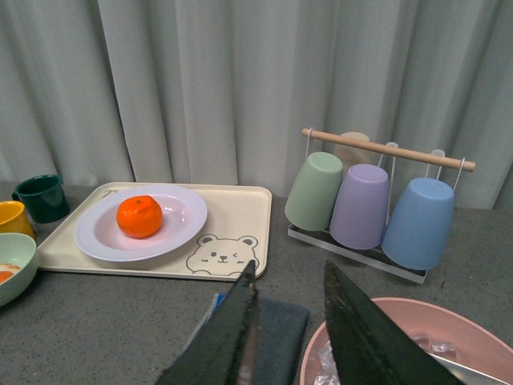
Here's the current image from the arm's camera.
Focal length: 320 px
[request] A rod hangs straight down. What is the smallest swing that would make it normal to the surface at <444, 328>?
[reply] 79 degrees
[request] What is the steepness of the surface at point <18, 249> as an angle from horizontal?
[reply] 67 degrees
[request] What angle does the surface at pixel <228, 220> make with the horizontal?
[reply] 0 degrees
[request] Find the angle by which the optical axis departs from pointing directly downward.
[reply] 60 degrees
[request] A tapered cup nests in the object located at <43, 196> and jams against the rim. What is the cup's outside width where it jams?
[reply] 2.6 inches
